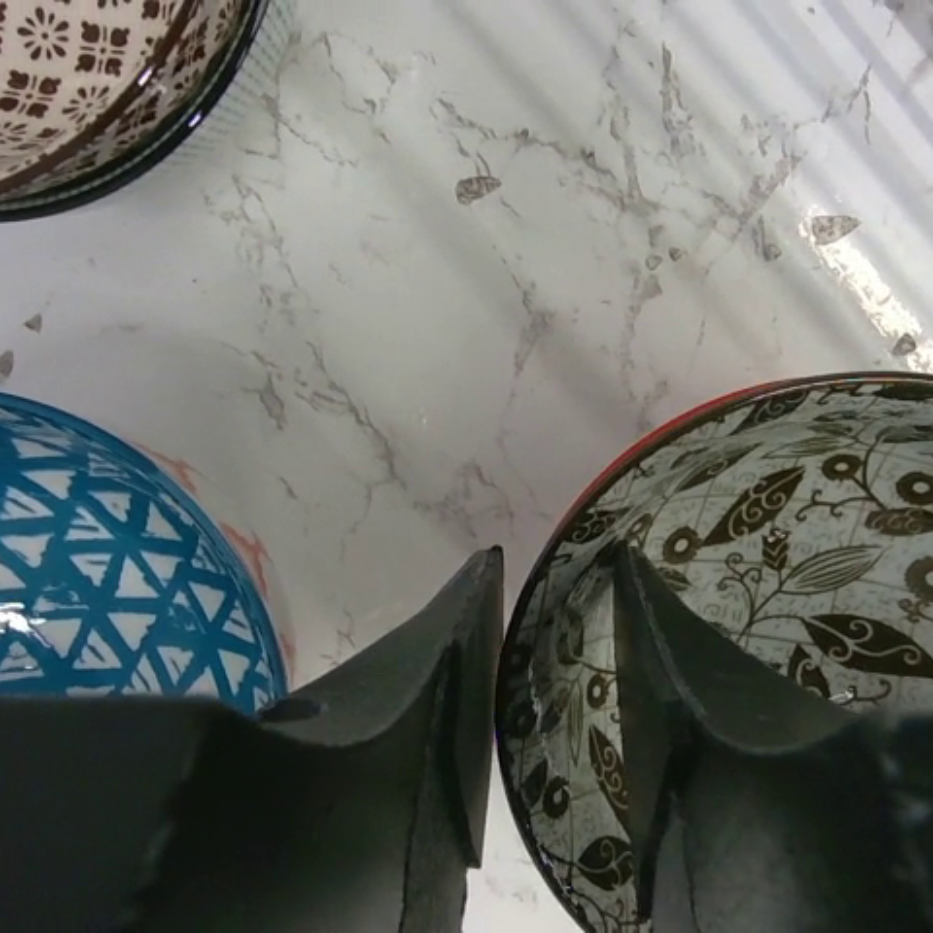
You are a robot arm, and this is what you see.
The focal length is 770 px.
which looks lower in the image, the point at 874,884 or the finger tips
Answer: The point at 874,884 is lower in the image.
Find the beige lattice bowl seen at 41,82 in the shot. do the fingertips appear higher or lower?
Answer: The fingertips are lower in the shot.
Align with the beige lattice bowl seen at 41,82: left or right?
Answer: The beige lattice bowl seen at 41,82? left.
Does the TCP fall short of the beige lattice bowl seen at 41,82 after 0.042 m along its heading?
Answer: yep
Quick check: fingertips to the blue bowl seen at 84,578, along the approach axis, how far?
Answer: Around 0.017 m to go.
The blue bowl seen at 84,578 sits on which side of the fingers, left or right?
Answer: Easy: left.
